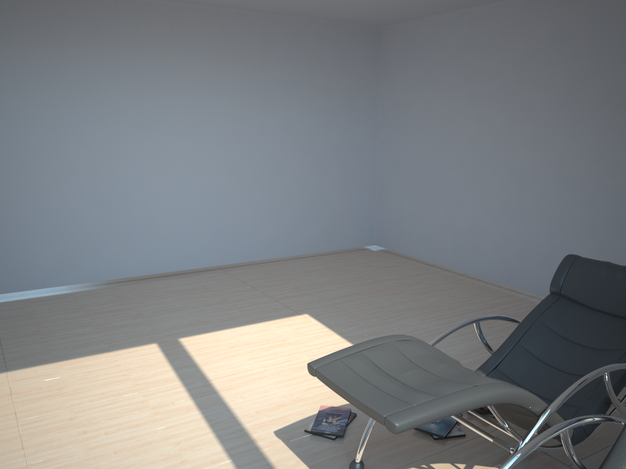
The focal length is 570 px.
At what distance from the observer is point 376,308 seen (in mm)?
5395

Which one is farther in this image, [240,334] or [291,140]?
[291,140]

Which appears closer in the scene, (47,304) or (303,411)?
(303,411)

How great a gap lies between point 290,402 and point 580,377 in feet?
5.54

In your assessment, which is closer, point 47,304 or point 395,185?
point 47,304

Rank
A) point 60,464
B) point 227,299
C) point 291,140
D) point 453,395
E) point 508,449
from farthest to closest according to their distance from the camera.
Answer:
1. point 291,140
2. point 227,299
3. point 60,464
4. point 508,449
5. point 453,395

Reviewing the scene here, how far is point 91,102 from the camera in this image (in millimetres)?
5750

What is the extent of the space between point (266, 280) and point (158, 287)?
1156 mm

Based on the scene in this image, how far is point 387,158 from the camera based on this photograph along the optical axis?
7.56m

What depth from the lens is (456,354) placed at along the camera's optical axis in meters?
4.35

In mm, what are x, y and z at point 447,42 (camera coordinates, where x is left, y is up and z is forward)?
(-1517, 2176, 6478)

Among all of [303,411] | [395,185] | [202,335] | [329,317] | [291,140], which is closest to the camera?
[303,411]

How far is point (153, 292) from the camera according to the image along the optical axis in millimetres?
5841

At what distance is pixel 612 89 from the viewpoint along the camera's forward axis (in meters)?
4.91

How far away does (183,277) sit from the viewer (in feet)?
21.0

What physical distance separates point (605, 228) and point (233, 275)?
12.6 feet

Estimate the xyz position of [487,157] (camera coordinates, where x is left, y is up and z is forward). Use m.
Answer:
(-1.87, 0.83, 6.13)

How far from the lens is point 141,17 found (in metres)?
5.86

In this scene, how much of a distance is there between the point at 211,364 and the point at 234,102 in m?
3.44

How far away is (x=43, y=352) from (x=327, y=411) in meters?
2.32

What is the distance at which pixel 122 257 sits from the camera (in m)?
6.17

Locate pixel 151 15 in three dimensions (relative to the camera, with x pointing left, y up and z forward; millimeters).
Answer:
(1658, 2259, 5913)

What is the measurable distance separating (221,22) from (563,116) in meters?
3.69
